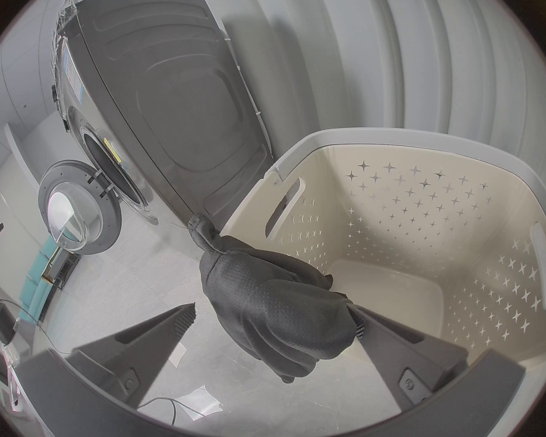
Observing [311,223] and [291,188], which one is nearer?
[291,188]

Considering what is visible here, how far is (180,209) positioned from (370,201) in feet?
1.22

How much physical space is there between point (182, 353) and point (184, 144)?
0.60 metres

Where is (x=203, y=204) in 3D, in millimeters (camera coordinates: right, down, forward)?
(-155, -33, 340)

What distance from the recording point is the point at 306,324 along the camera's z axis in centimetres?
6.9

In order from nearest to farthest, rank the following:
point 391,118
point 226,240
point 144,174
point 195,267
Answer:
point 226,240 → point 144,174 → point 391,118 → point 195,267

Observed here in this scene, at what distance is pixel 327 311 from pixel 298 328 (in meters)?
0.02

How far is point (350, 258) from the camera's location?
16.72 inches

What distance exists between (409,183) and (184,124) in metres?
0.42

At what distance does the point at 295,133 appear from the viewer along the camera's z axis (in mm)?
661

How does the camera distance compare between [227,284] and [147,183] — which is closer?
[227,284]

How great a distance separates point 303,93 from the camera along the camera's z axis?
507mm

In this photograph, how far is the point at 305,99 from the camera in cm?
51.8

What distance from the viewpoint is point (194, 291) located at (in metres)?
0.53

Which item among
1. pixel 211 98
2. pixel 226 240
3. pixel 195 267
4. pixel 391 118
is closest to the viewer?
pixel 226 240

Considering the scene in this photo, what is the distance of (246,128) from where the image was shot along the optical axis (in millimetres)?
430

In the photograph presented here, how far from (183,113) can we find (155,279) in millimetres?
749

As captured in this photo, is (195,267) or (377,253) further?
(195,267)

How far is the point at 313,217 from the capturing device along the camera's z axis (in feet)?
0.98

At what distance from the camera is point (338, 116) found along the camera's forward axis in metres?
0.53

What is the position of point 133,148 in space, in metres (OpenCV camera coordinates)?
(-0.231, -0.120, 0.201)

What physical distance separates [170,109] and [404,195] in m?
0.45

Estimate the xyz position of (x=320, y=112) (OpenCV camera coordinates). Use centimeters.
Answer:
(17.5, -38.5, 51.4)
